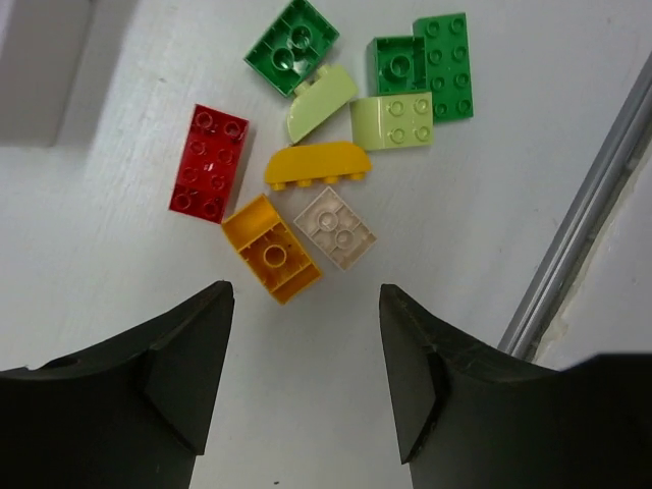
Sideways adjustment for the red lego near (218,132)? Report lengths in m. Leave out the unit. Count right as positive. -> -0.053
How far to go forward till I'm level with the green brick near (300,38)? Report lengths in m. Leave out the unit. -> 0.157
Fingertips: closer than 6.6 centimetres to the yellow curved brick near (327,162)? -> nope
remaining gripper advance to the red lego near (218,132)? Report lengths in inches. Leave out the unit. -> 4.6
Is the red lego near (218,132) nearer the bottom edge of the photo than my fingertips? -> nope
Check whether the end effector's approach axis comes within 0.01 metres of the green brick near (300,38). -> nope
